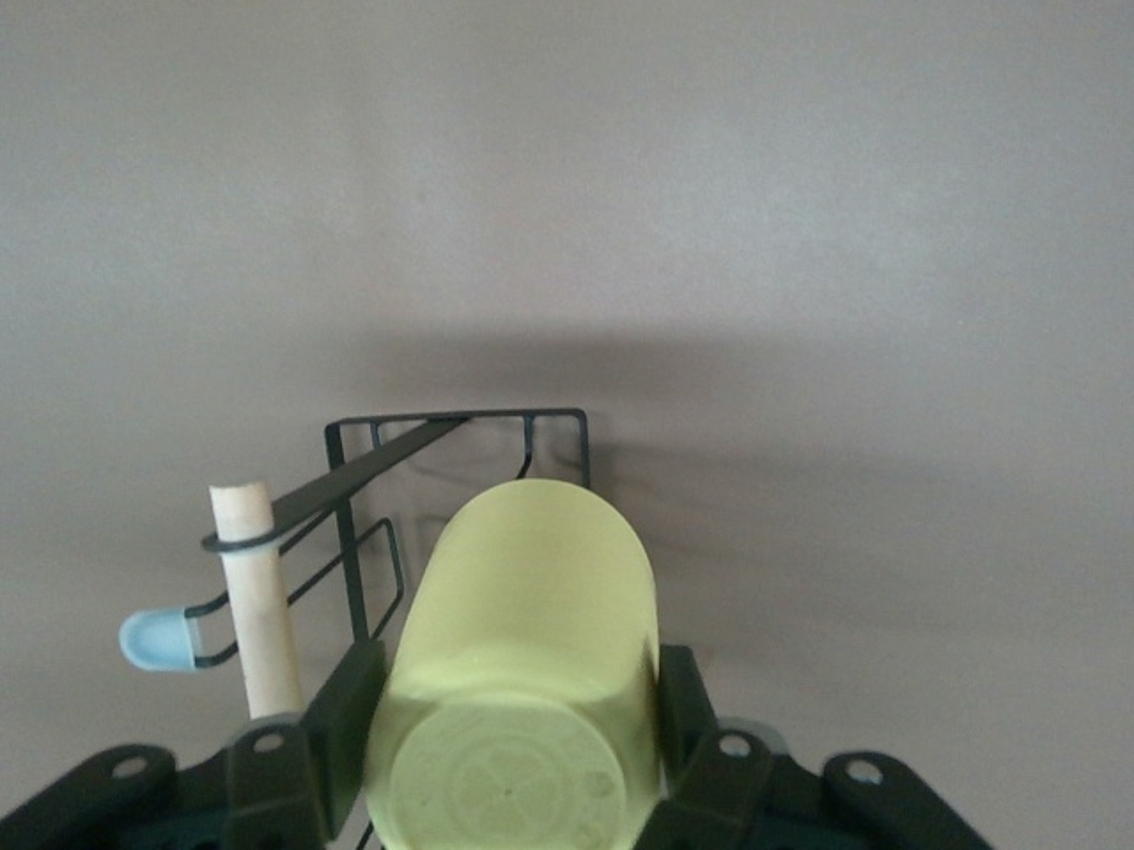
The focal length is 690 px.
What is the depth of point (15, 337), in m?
0.371
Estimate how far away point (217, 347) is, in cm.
35.3
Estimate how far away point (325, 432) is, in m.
0.349
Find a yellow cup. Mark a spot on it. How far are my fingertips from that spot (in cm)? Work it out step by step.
Where the fingertips would meet: pixel (526, 677), depth ≈ 16.4 cm
Yellow cup: pixel (514, 734), depth ≈ 12.2 cm
Forward = object depth - fingertip depth = 12.2 - 16.4 = -4.2 cm
Right of the fingertips ≈ 0.1 cm
Down from the fingertips ≈ -0.5 cm
Distance = sqrt(forward^2 + right^2 + down^2) = sqrt((-4.2)^2 + 0.1^2 + (-0.5)^2) = 4.2 cm
